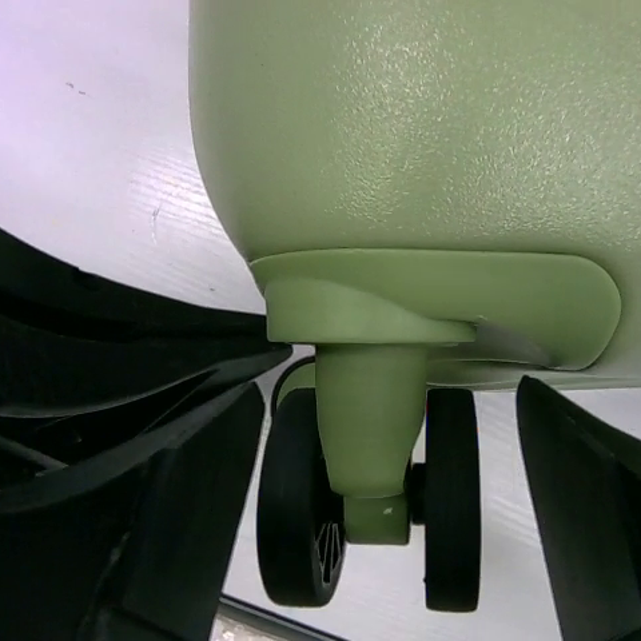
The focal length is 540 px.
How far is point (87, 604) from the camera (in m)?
0.071
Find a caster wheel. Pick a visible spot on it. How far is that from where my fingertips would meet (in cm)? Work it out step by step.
Where the fingertips would meet: pixel (382, 395), depth ≈ 14.9 cm
Caster wheel: pixel (299, 510), depth ≈ 11.0 cm
Forward = object depth - fingertip depth = 11.0 - 14.9 = -3.9 cm
Right of the fingertips ≈ -1.6 cm
Down from the fingertips ≈ 1.9 cm
Distance = √(forward² + right² + down²) = √((-3.9)² + (-1.6)² + 1.9²) = 4.6 cm
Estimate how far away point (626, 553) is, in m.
0.078
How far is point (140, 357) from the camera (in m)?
0.144
